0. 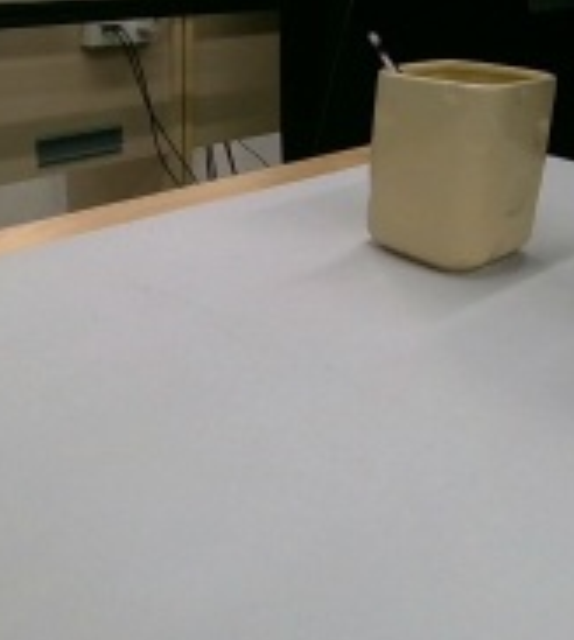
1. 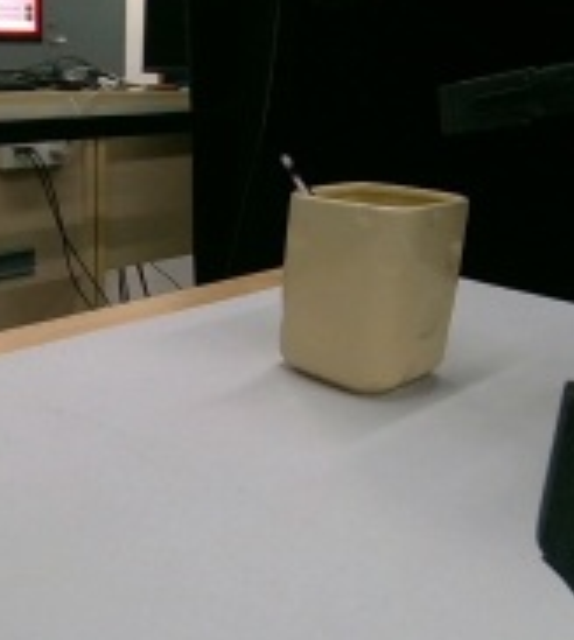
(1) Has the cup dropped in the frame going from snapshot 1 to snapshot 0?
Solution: No.
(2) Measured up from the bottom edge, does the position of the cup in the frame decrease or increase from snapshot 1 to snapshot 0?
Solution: Increase.
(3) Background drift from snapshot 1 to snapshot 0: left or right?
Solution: Right.
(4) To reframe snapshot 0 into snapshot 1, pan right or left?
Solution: Right.
